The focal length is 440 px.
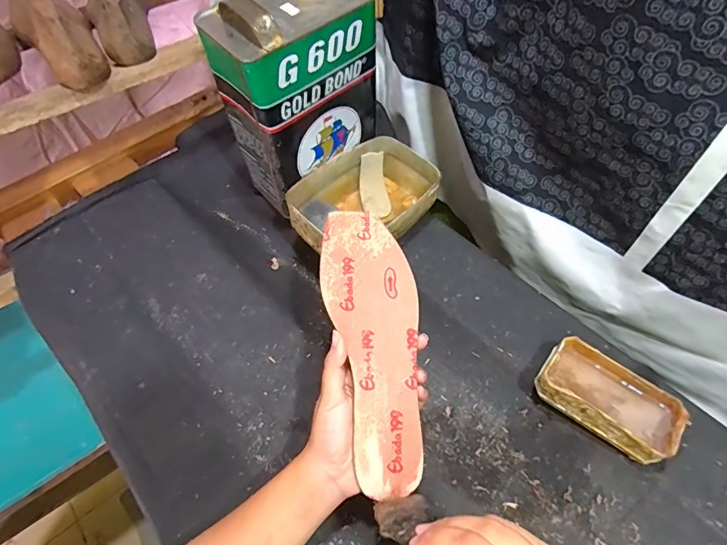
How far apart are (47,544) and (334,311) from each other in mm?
1241

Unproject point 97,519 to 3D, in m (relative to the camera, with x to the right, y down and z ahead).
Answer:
(-0.697, 0.646, 1.147)

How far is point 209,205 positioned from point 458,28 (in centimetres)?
42.9

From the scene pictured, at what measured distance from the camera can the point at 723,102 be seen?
0.427 m

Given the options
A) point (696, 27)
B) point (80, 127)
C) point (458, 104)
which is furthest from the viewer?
point (80, 127)

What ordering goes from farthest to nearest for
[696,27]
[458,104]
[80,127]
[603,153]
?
[80,127] > [458,104] > [603,153] > [696,27]

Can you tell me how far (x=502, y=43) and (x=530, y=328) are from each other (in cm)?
37.3

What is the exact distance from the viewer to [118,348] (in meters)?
0.500

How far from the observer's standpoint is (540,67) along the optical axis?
21.77 inches

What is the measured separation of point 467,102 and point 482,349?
36.6 cm

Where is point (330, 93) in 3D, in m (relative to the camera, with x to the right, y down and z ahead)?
(-0.036, -0.200, 0.488)

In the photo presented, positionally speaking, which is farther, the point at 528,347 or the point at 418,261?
the point at 418,261

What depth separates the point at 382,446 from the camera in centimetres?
34.8

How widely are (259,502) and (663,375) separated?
0.673 meters

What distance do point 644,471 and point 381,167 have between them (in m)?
0.454

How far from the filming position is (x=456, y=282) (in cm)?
53.8

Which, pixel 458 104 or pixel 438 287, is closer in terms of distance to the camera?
pixel 438 287

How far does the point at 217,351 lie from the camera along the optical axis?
1.627ft

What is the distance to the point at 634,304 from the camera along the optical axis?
63.5 centimetres

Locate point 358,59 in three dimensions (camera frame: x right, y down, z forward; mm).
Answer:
(-6, -234, 482)

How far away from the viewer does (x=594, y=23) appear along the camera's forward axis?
1.536 ft

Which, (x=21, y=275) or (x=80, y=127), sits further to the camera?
(x=80, y=127)

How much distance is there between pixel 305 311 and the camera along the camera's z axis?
52.7 cm
